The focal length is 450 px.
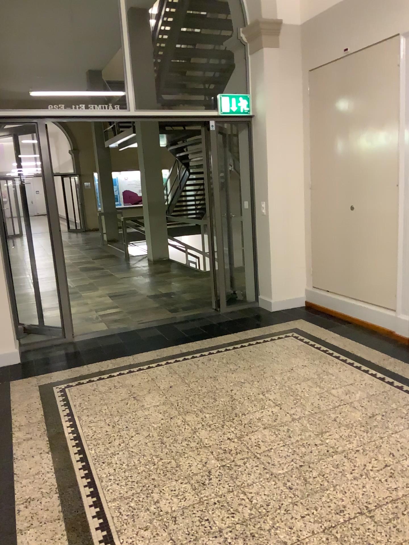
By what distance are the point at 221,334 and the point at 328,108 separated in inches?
97.0

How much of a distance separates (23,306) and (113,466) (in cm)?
256

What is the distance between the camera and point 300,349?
3.89 m

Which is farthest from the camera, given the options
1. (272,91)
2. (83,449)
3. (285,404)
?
(272,91)

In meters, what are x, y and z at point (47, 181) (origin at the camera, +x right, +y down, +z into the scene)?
(-1.46, -0.80, 4.22)

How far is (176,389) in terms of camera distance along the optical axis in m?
3.27

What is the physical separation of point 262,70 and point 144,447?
12.6ft

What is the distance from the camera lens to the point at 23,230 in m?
4.24

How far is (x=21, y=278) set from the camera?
432 cm

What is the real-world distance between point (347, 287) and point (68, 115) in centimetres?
314

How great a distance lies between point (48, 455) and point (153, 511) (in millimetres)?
796

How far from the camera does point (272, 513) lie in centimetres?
201

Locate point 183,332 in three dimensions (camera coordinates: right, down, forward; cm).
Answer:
(-20, 65, 448)

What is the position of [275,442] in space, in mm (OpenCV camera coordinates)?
(397, 984, 2518)

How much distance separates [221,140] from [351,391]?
298 centimetres

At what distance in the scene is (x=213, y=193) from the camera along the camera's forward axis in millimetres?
4906

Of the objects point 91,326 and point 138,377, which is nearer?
point 138,377

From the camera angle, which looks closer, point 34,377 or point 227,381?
point 227,381

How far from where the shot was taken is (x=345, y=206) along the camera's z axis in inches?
174

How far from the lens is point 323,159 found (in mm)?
4660

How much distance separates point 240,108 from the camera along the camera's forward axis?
4.80m

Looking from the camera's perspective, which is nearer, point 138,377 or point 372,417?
point 372,417

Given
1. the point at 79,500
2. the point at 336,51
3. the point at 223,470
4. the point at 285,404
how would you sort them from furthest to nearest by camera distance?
the point at 336,51, the point at 285,404, the point at 223,470, the point at 79,500
